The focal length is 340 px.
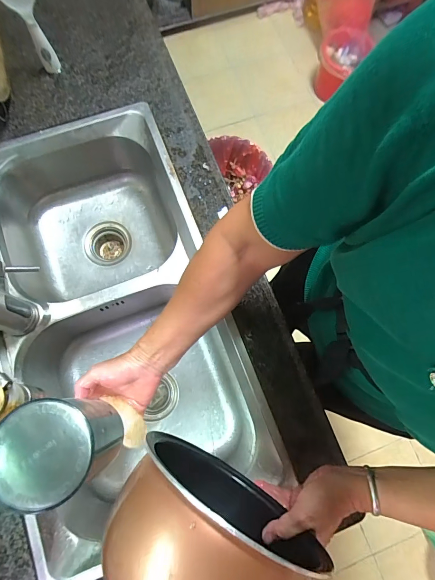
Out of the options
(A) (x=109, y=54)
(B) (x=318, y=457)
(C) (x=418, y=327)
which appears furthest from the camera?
(A) (x=109, y=54)

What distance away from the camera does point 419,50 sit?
18.5 cm

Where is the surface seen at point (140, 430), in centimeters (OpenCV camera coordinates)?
(-10.9, 19.9, 47.2)

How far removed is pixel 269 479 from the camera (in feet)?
1.703

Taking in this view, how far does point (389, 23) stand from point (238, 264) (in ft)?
7.010

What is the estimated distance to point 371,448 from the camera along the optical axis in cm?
128.2

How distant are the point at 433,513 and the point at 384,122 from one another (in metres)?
0.398

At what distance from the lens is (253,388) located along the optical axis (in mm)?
552

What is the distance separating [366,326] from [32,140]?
0.702m

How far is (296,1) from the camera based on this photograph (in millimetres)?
1888

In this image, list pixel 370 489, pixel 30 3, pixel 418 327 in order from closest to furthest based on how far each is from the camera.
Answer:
pixel 418 327, pixel 370 489, pixel 30 3

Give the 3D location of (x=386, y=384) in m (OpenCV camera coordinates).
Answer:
(0.172, 0.097, 0.347)

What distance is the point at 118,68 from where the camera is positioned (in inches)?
28.10

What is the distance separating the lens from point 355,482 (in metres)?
0.405

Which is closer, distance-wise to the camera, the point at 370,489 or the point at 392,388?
the point at 392,388

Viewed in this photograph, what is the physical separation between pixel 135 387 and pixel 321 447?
30.3 cm

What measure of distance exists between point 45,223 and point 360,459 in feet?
4.379

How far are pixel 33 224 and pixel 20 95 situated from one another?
26.8 centimetres

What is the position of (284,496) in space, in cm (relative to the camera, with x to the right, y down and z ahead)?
(9.3, 28.6, 46.8)

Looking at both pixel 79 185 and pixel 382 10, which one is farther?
pixel 382 10

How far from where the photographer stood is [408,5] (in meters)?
1.719

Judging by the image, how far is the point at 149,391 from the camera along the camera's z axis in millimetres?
485
